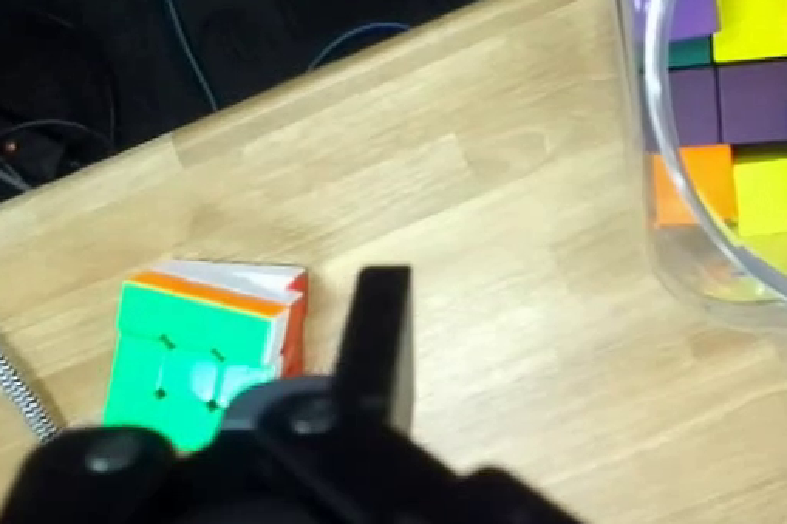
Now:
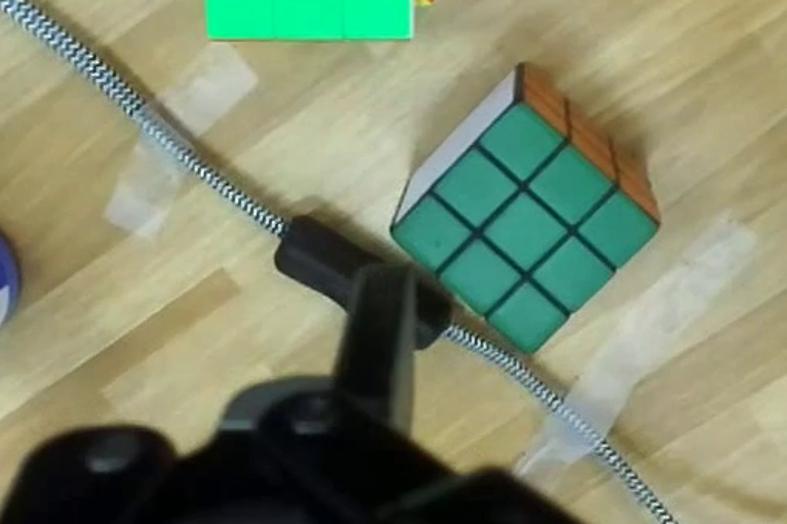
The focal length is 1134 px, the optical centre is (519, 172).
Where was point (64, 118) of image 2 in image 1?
out of view
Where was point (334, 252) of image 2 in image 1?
out of view
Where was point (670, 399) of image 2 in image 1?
out of view
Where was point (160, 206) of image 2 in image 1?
hidden
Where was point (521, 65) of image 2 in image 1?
hidden
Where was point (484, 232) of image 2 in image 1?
out of view
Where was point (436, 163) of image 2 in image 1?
out of view
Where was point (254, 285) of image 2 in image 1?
out of view
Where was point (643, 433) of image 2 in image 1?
out of view
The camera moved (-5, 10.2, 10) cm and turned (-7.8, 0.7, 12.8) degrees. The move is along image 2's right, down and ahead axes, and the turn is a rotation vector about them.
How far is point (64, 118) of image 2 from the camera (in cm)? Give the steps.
Same point in image 1: out of view, so can't triangulate
Depth by eye ~ 36.6 cm
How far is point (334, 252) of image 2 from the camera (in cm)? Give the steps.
Same point in image 1: out of view, so can't triangulate
Depth by eye ~ 35.9 cm
